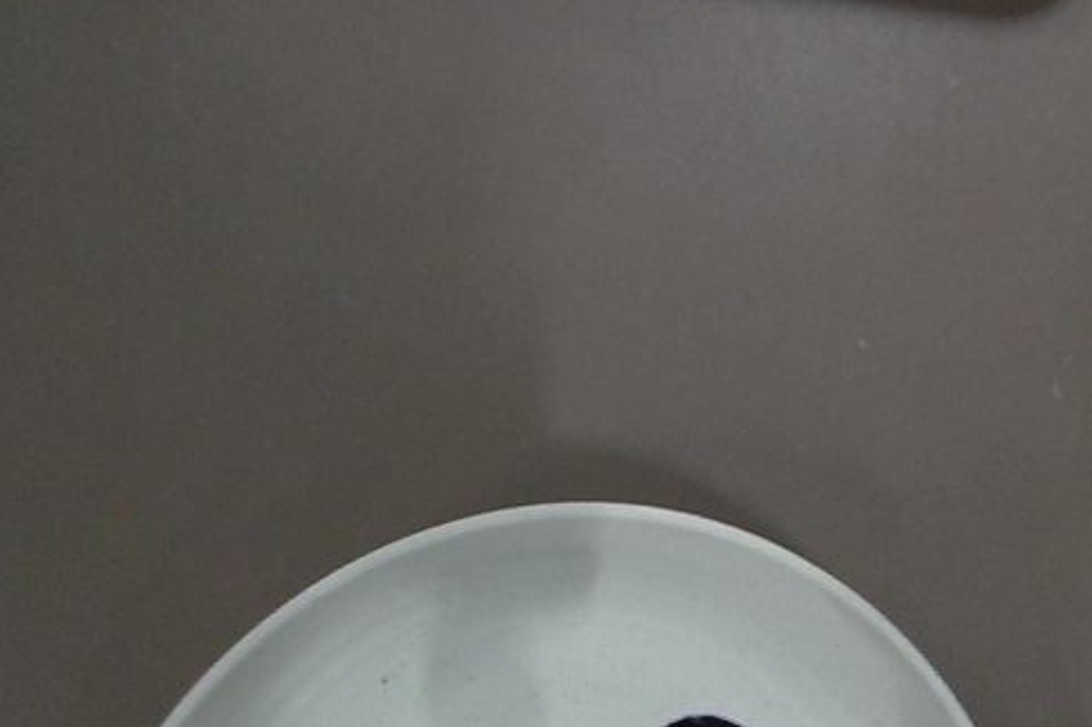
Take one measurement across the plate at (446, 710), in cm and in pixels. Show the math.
Real size ≈ 15.7 cm
Opposite edges: (193, 690), (947, 690)
Apparent size = 947 - 193 = 754 px
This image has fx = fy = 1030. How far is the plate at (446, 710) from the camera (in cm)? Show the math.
Depth = focal length × real size / apparent size = 1030 × 15.7 / 754 = 21.4 cm
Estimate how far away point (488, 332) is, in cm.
25.1
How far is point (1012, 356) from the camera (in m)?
0.268
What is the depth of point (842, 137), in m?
0.270
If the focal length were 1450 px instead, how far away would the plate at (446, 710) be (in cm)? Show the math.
Depth = focal length × real size / apparent size = 1450 × 15.7 / 754 = 30.2 cm
